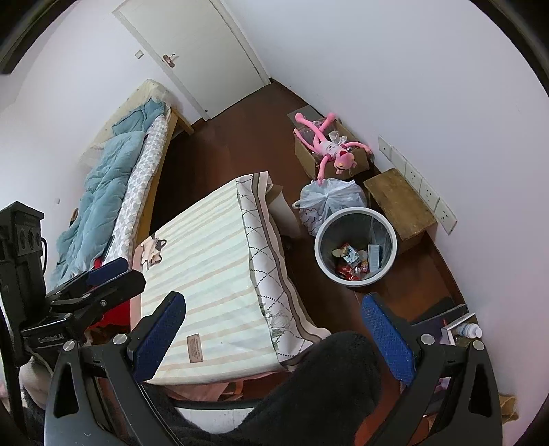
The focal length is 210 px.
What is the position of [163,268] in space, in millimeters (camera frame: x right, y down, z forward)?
(-374, 120, 646)

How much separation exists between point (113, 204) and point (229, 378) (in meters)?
1.11

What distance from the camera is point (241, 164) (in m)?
1.49

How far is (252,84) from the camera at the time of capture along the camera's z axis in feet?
6.76

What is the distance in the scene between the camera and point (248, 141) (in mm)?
1596

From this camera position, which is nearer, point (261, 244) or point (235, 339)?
point (235, 339)

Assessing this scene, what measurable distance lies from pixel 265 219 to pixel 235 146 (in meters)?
1.23

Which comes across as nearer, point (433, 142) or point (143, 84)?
point (433, 142)

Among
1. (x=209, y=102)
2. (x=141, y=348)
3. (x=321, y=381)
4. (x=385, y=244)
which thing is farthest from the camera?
(x=209, y=102)

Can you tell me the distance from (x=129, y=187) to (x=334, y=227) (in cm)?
122.6

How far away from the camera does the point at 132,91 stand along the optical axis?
1594mm

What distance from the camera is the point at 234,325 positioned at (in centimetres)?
44.7

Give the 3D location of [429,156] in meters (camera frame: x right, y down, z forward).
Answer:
(0.445, -0.219, 0.452)

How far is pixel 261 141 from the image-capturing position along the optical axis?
152.6cm

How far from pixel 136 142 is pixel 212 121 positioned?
1071mm

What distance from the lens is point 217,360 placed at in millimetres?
421

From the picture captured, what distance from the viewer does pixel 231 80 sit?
76.51 inches
